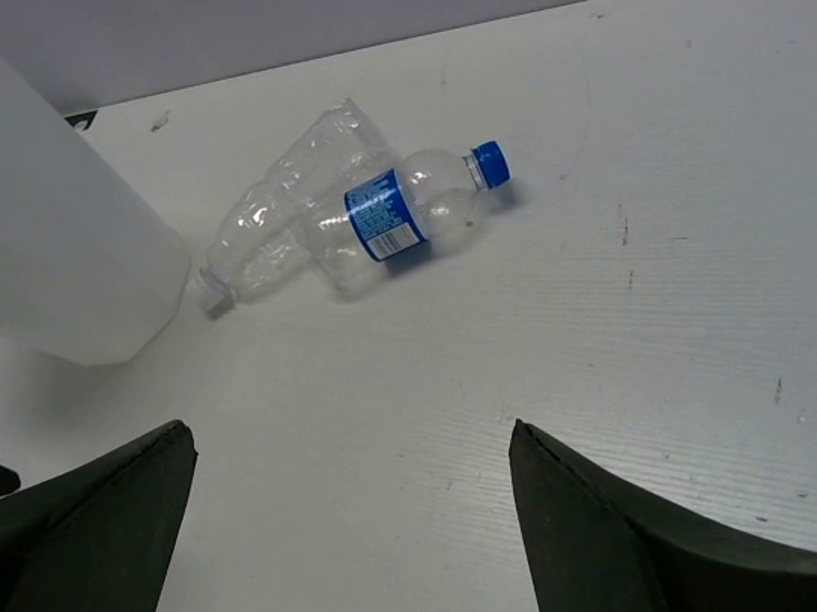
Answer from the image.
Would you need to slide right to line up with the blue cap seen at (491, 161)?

Yep.

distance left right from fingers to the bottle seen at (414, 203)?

Right by 3.1 cm.

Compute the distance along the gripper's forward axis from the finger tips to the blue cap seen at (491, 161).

Around 28.5 cm.

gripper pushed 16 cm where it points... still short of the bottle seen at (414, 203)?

Yep.

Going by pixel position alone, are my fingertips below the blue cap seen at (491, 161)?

Yep.

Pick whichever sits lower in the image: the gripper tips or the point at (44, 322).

The gripper tips.

